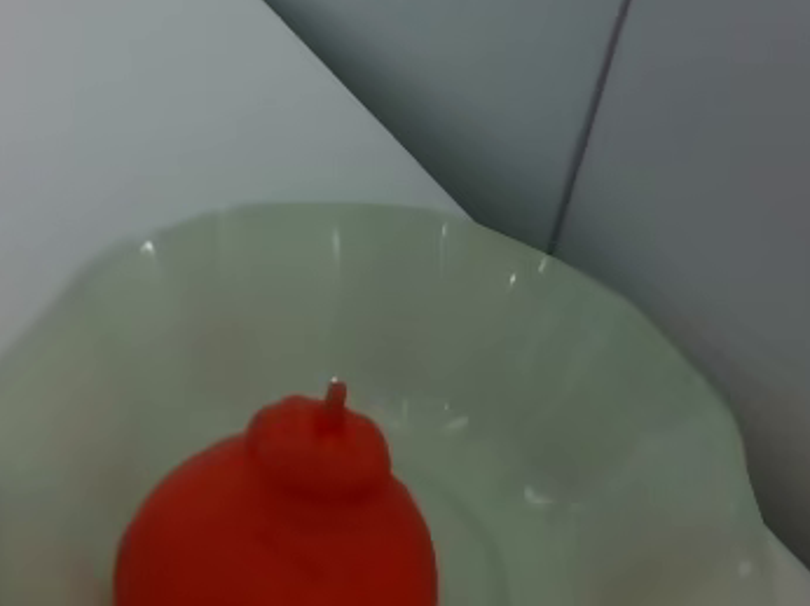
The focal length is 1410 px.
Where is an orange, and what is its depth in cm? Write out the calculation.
Location: (282, 562)
Endpoints: (122, 535), (429, 535)
Apparent size = 429 - 122 = 307 px
Physical size ≈ 8.0 cm
Distance = focal length × physical size / apparent size = 1410 × 8.0 / 307 = 36.7 cm
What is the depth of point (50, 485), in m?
0.39
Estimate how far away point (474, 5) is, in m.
0.58
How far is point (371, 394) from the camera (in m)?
0.47
